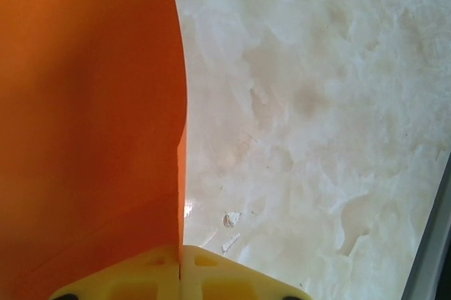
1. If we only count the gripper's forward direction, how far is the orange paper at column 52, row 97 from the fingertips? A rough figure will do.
About 29 mm, forward only.
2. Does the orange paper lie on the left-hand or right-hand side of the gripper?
Left, that's it.
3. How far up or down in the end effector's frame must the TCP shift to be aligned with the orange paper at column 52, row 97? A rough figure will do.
You'd move 39 mm up.
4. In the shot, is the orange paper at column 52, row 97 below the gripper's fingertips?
No.
